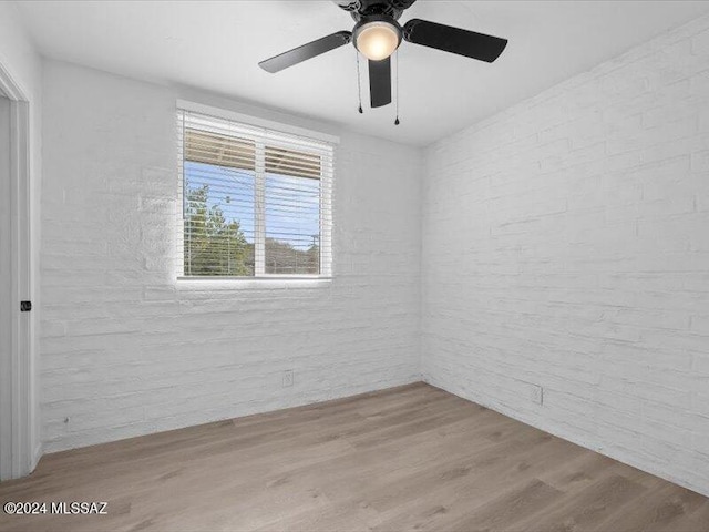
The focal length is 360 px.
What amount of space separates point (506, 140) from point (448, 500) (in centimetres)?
255

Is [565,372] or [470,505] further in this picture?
[565,372]

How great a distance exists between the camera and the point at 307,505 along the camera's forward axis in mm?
1765

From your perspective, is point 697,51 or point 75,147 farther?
point 75,147

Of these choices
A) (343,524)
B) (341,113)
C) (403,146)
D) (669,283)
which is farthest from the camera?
(403,146)

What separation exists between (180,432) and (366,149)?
9.11 ft

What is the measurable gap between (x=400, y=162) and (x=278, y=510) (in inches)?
119

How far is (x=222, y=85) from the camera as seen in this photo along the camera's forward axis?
256 cm

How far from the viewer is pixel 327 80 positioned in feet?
8.15

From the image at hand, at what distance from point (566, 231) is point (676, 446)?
4.41 ft

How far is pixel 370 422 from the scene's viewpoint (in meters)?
2.73

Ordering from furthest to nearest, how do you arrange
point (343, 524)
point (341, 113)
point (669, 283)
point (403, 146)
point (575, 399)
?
point (403, 146), point (341, 113), point (575, 399), point (669, 283), point (343, 524)

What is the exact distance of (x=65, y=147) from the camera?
227 cm

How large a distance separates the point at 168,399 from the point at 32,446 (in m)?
0.72

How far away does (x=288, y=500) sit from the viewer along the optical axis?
5.92ft

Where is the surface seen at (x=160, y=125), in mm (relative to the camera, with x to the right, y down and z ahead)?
(-1359, -979, 2547)

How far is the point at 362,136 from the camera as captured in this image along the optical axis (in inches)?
135

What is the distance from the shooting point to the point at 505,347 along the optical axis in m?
2.89

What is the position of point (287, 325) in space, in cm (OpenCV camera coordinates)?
(-55, 49, 301)

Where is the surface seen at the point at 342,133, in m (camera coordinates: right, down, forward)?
(-0.11, -1.21, 3.32)

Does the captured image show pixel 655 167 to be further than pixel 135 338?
No

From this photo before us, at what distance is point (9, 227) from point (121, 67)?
119 centimetres

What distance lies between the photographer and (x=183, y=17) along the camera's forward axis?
6.18 feet
